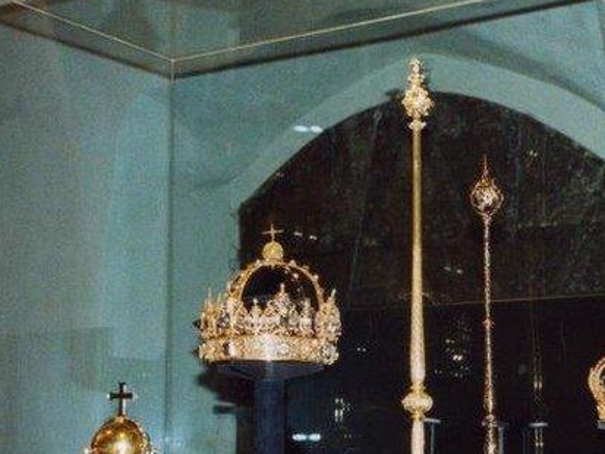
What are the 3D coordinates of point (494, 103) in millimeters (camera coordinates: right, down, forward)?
(588, -380, 3798)

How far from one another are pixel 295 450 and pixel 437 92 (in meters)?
1.19

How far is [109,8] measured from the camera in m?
3.87

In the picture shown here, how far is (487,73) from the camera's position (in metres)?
3.80

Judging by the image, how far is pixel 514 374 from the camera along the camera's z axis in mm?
3622

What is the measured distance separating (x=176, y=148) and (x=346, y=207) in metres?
0.63

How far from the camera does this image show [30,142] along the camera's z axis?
3.83 meters

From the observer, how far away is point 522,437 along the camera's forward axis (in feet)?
11.7

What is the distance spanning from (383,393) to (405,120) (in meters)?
0.86

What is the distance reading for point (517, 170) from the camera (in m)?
3.79

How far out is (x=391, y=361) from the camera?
3.76m

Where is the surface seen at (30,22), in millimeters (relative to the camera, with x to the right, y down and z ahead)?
(-816, -613, 3877)

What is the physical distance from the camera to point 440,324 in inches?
150

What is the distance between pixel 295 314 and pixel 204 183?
1.06 metres

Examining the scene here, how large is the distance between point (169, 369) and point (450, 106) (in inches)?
48.1

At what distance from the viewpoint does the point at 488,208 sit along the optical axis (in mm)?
3827

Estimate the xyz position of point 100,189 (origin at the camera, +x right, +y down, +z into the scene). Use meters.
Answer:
(-0.63, -0.11, 3.97)

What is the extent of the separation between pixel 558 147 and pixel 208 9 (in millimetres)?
1149
